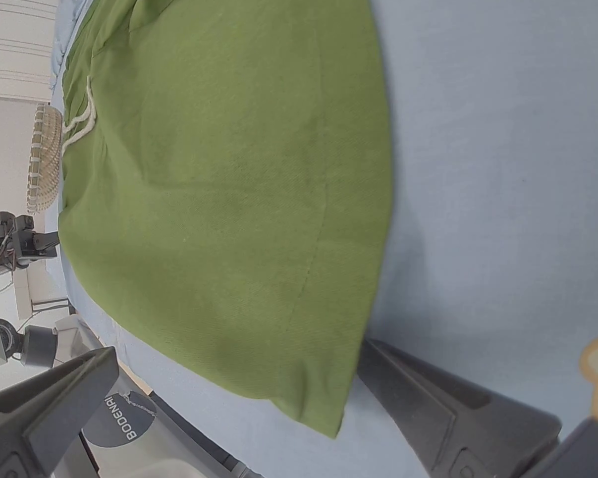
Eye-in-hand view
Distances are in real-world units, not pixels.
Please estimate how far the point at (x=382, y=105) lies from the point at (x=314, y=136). approximately 0.025 m
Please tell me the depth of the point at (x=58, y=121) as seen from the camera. approximately 0.361 m
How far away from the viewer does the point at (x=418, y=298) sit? approximately 0.075 m
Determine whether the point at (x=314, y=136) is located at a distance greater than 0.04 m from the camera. yes
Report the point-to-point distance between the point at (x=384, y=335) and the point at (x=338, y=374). approximately 0.020 m
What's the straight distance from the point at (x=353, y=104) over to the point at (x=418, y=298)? approximately 0.063 m
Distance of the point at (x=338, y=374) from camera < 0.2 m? yes
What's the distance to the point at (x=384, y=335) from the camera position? approximately 0.081 m
